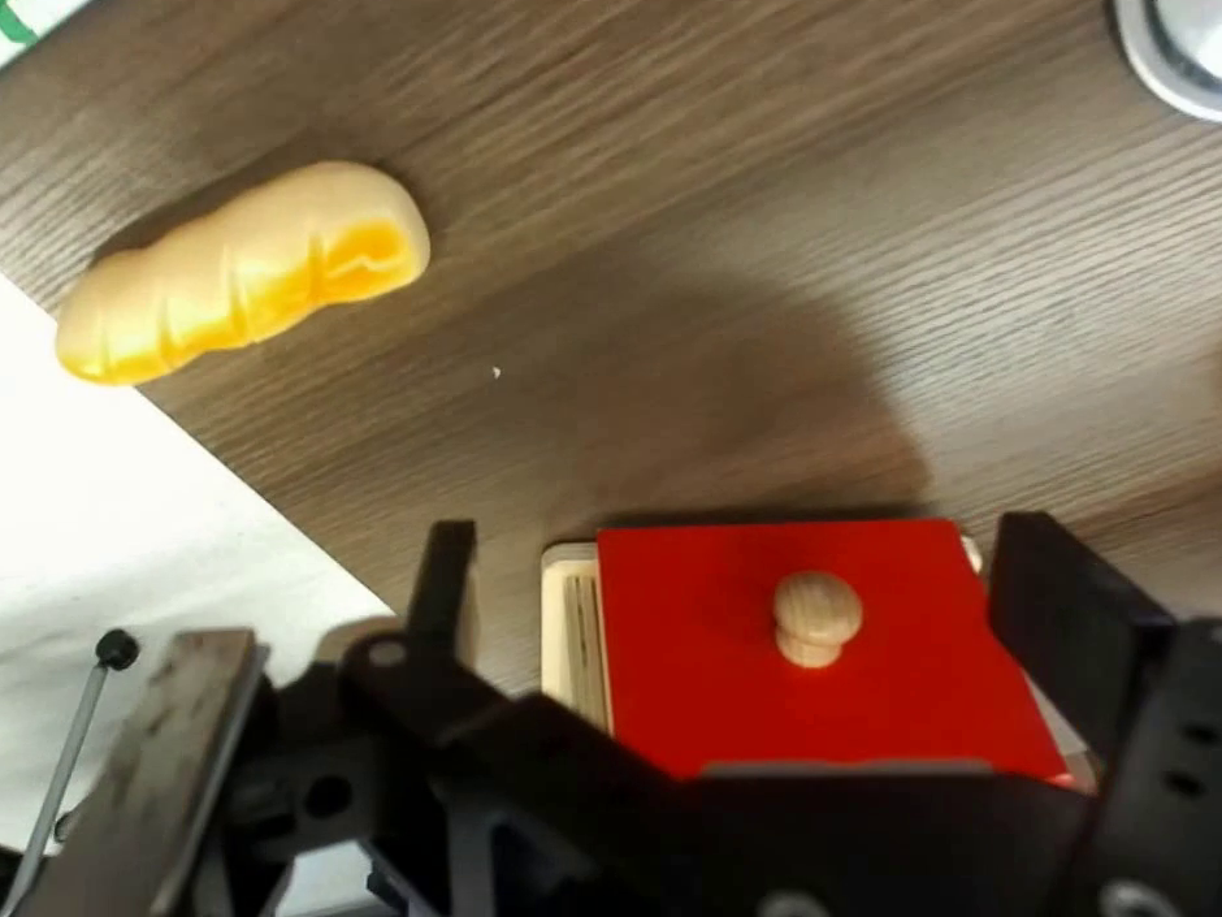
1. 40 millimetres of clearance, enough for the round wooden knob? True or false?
true
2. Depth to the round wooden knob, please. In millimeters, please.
270 millimetres
